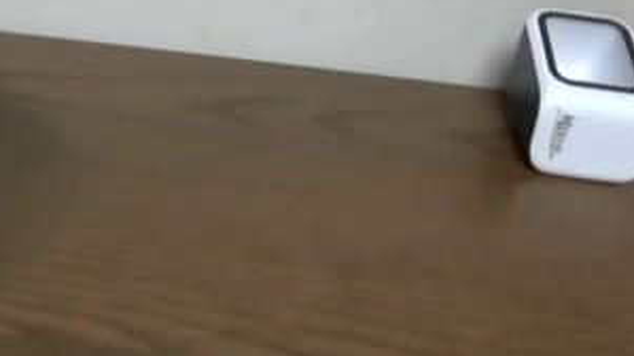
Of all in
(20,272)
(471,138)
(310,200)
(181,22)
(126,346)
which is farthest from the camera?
(181,22)

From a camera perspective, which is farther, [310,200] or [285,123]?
[285,123]

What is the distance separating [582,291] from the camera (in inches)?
15.94

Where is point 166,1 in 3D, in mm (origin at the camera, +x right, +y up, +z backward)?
(-132, 154, -591)

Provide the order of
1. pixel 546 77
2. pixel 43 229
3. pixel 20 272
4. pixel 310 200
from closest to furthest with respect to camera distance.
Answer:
pixel 20 272
pixel 43 229
pixel 310 200
pixel 546 77

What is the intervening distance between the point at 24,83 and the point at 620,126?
439mm

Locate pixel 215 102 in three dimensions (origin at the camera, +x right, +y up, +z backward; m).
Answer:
(-0.081, 0.059, -0.537)

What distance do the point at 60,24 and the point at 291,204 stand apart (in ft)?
1.013

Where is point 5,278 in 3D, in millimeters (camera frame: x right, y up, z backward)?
(-160, -51, -342)

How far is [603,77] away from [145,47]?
0.378m

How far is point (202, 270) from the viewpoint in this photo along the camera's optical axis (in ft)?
1.213

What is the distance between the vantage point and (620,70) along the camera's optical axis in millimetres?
512

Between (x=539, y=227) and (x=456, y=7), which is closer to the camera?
(x=539, y=227)

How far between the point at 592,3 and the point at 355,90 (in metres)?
0.217

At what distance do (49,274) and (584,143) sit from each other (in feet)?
1.202

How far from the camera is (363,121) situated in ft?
1.798

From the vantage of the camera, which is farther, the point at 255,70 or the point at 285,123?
the point at 255,70

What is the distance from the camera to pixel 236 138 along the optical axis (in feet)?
1.628

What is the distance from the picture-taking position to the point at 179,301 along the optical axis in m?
0.347

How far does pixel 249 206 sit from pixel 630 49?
31.7 cm

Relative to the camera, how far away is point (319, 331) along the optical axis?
34.4cm

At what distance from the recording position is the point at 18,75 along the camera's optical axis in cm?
53.2

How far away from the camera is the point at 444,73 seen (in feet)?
2.074
